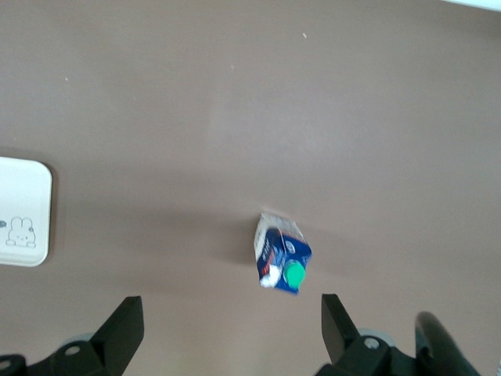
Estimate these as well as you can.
Along where the gripper points, the separation between its tips and the green cap is 280 millimeters.
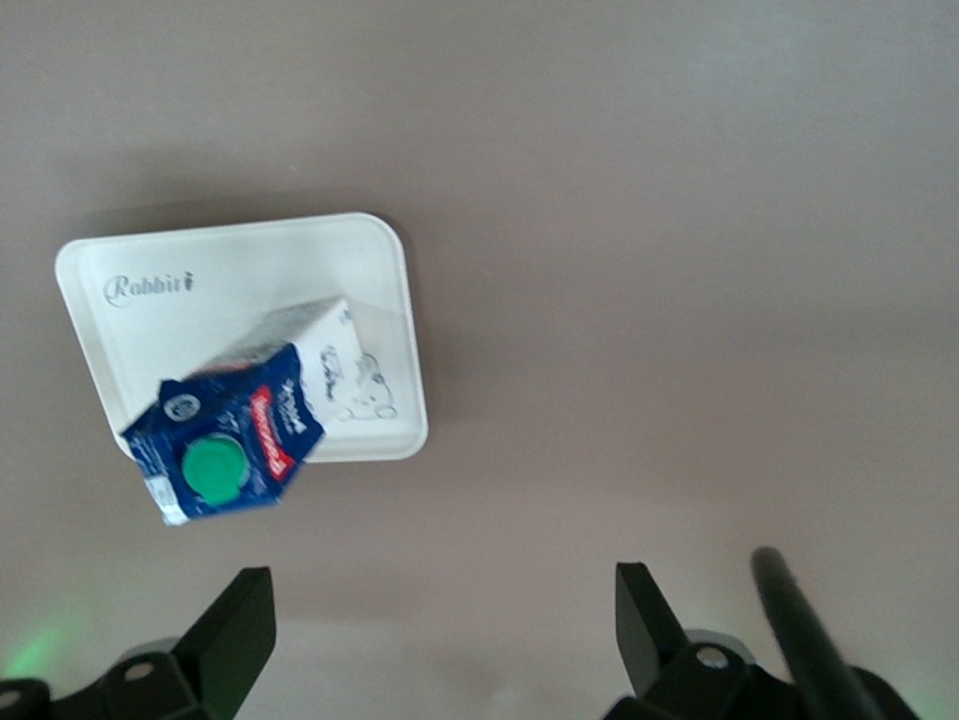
Along where the gripper points, the separation between its tips and the green cap is 152 millimeters.
